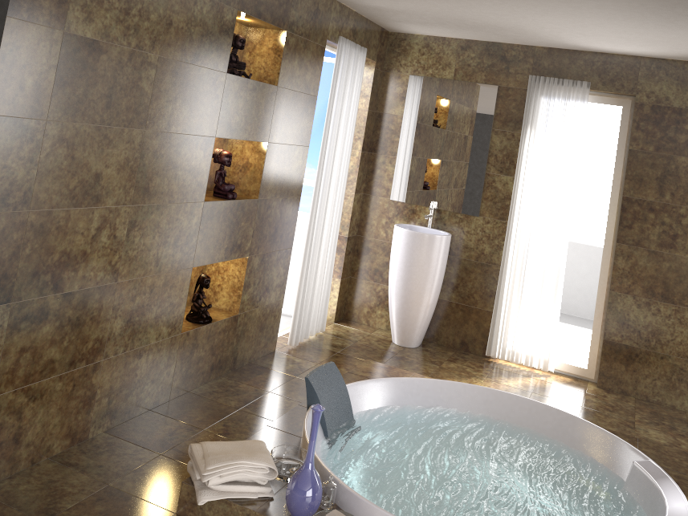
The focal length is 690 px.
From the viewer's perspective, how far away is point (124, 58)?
2990 mm

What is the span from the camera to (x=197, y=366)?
4.22 metres

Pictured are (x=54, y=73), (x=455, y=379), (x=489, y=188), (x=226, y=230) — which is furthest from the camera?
(x=489, y=188)

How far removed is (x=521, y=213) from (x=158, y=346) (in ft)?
9.75

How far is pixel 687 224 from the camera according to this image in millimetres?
5063

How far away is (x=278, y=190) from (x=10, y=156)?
215 cm

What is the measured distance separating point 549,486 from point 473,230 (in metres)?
2.46

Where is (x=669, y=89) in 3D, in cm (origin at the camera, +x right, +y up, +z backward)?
(244, 123, -498)

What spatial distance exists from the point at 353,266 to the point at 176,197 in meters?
2.71

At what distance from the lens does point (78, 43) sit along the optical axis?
8.97 ft

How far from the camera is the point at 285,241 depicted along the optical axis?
487cm

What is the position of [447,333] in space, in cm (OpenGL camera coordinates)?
(84, -58, -586)

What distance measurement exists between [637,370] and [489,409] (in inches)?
64.5

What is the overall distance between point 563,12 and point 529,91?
55.2 inches

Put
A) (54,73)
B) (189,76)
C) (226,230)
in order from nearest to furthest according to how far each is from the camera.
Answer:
1. (54,73)
2. (189,76)
3. (226,230)

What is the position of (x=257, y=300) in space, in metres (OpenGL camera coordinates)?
(-0.56, -0.26, -4.69)

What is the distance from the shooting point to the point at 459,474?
3549mm

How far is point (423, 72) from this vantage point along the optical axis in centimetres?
570

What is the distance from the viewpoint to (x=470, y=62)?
5.54 metres

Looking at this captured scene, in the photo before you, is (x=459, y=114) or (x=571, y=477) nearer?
(x=571, y=477)

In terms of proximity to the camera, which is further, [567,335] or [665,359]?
[567,335]

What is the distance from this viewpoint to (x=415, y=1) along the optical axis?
14.2 ft

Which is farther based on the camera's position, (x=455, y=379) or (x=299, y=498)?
(x=455, y=379)
